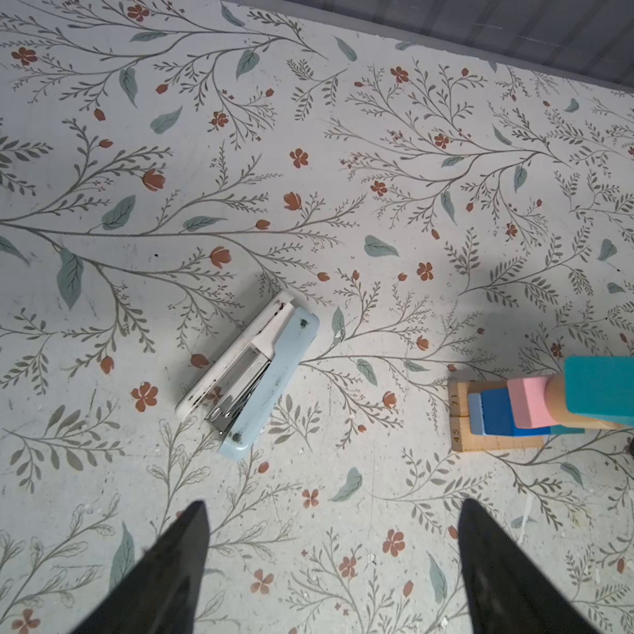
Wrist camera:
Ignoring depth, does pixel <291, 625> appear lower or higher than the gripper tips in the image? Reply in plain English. Pixel <291, 625> is lower in the image.
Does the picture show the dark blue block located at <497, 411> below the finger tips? No.
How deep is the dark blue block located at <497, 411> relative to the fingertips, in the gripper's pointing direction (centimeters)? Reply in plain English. The forward offset of the dark blue block located at <497, 411> from the gripper's fingertips along the gripper's pointing direction is 13.2 centimeters.
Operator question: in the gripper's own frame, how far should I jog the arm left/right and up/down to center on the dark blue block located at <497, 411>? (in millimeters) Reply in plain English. The in-plane displacement from the gripper axis to the dark blue block located at <497, 411> amounts to 118 millimeters right and 78 millimeters down.
